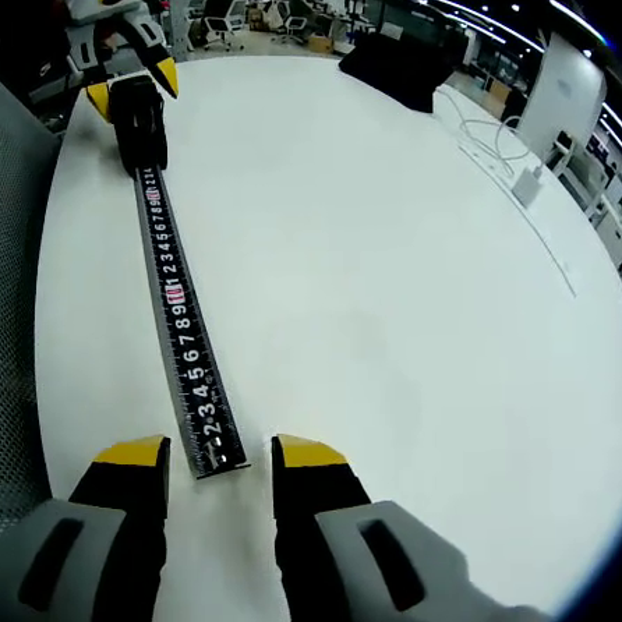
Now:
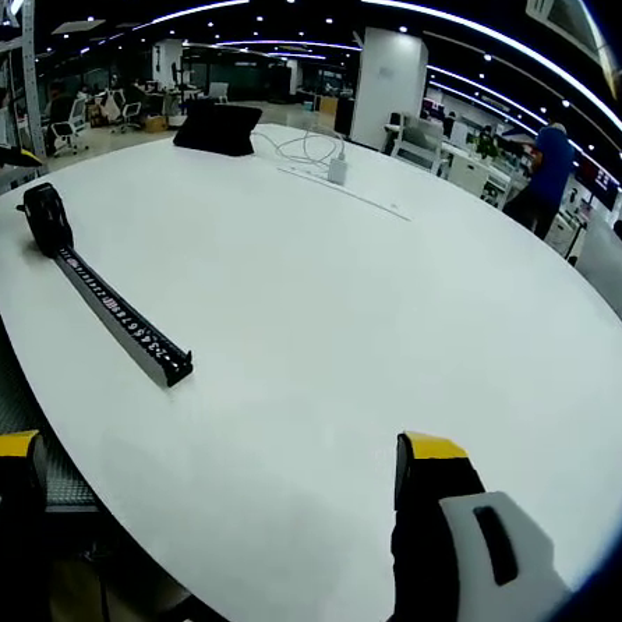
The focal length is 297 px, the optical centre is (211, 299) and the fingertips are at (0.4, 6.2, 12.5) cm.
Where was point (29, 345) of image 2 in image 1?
[54, 306]
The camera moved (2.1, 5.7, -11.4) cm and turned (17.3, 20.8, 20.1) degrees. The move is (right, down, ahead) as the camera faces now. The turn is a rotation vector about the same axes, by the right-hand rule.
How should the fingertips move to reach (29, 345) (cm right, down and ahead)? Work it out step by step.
In image 1: (54, 306)
Lens distortion: noticeable, but triangulation still works here
Without the rotation = (54, 306) rotated by (-17.3, -20.8, -20.1) degrees = (-115, 524)
Shift in y = 524 - 345 = 179 px
Pixels from centre = 524 - 299 = 225 px
Depth = (focal length * move down - pixels from centre * move ahead) / shift = (297 * 5.7 - 225 * (-11.4)) / 179 = (1692.9 - (-2565)) / 179 = 4257.9 / 179 = 23.8 cm
Right of the camera: about -17.0 cm
Down from the camera: about 4.3 cm
Offset = (right, down, depth) - fingertips = (-17.0, 4.3, 23.8) - (0.4, 6.2, 12.5) = (-17.4, -1.9, 11.3) cm
Between the fingers? no
